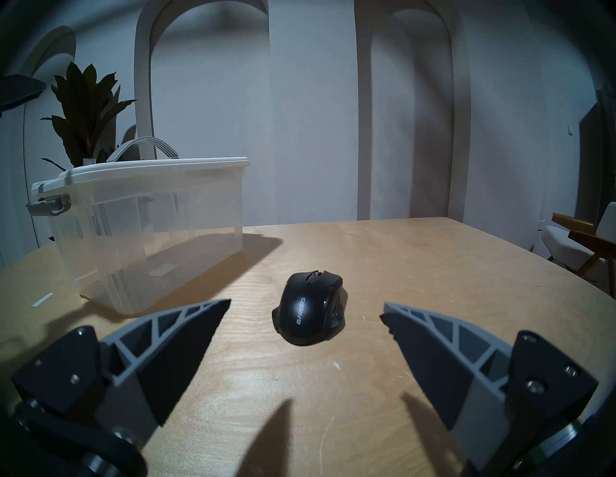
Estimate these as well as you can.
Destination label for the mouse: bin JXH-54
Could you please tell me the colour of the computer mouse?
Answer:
Black
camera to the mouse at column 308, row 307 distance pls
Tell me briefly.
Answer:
The mouse at column 308, row 307 sits about 22.3 centimeters away.
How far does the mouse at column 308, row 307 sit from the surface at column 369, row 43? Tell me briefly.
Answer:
It comes to 188.8 centimeters.
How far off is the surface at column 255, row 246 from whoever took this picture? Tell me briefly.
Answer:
Its depth is about 47.3 centimeters.
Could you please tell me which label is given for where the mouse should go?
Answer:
The mouse should go to bin JXH-54.
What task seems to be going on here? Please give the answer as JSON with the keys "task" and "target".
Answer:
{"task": "approaching an object on a table, possibly to pick it up", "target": "computer mouse"}
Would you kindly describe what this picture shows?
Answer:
An open two-fingered gripper faces a computer mouse on a wooden table, with a clear plastic bin and a leafy plant to the left and a pale wall with arched recesses behind.
